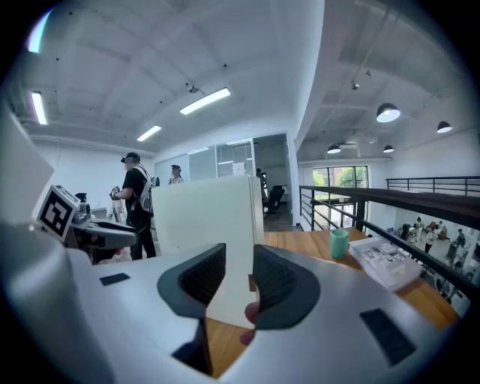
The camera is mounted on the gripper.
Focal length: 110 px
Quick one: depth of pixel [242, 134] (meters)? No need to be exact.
around 2.85 meters
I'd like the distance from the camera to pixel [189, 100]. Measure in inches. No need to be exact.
around 97 inches
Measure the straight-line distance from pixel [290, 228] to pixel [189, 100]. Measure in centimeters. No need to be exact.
around 422 centimeters
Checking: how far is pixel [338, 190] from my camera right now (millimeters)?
around 914 millimeters
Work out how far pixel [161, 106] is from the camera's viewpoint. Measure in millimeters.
around 2448 millimeters
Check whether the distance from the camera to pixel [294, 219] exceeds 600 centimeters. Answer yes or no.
no
